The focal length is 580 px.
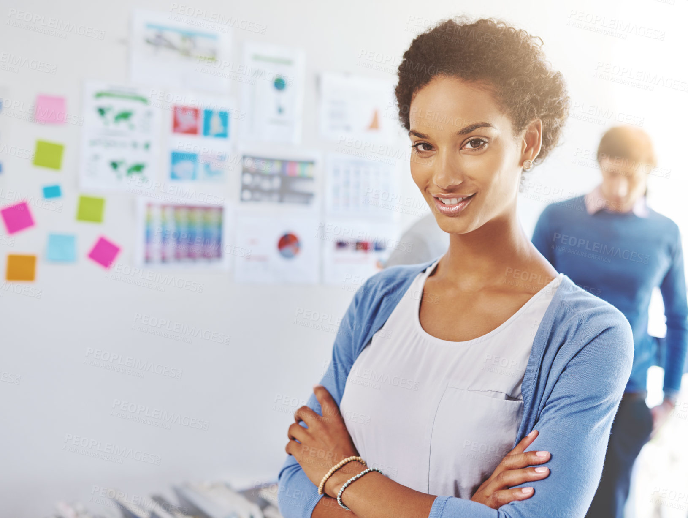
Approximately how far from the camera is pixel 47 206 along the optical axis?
1991 millimetres

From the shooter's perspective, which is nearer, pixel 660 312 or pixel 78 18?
pixel 78 18

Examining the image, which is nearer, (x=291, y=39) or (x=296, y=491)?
(x=296, y=491)

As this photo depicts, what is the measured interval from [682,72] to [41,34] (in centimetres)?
266

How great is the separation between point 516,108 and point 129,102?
1.55m

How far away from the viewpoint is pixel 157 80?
6.91 feet

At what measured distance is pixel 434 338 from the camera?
1.04 meters

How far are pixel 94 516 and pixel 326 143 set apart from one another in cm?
165

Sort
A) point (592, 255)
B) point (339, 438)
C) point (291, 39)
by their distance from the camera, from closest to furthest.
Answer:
point (339, 438)
point (592, 255)
point (291, 39)

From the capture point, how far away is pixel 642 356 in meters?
1.95

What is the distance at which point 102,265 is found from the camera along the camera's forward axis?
2.06m

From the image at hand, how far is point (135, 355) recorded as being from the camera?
6.93ft

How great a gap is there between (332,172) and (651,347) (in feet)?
4.53

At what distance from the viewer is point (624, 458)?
1906mm

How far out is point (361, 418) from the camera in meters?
1.04

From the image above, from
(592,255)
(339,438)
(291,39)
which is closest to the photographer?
(339,438)

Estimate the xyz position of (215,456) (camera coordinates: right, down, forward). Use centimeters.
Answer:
(-50, 77, 225)

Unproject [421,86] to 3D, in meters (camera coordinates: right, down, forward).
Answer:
(0.14, -0.32, 1.06)

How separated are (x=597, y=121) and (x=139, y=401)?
93.8 inches

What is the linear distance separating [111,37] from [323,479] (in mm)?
1750

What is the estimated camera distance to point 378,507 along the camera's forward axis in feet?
2.95

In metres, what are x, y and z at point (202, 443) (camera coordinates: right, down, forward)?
(-0.55, 0.71, 2.22)

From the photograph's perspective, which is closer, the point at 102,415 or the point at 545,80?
the point at 545,80
